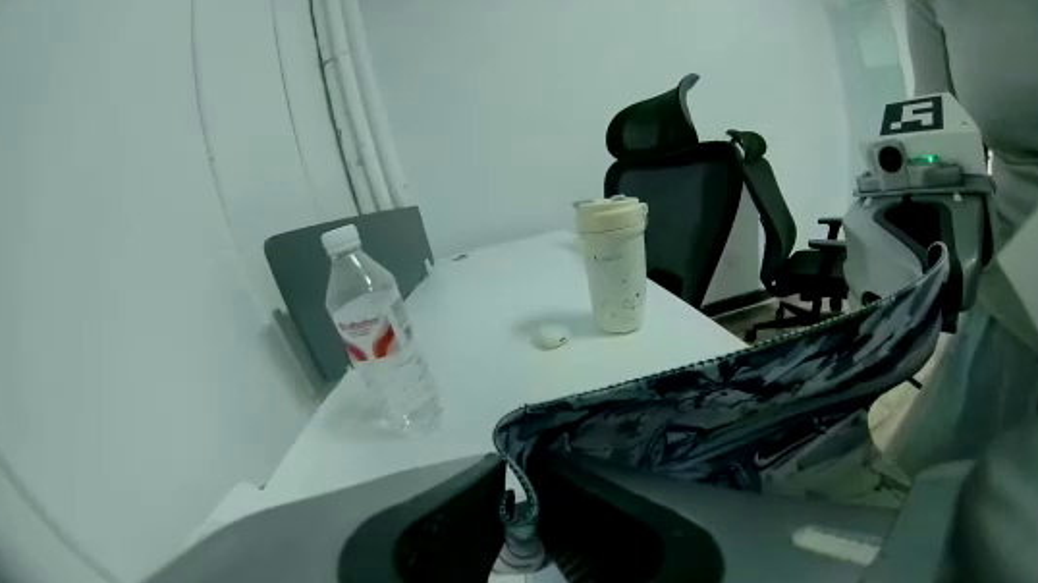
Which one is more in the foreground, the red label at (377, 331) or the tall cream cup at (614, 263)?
That would be the red label.
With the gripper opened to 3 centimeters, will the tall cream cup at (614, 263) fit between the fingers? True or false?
False.
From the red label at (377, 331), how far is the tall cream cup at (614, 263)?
Around 0.280 meters.
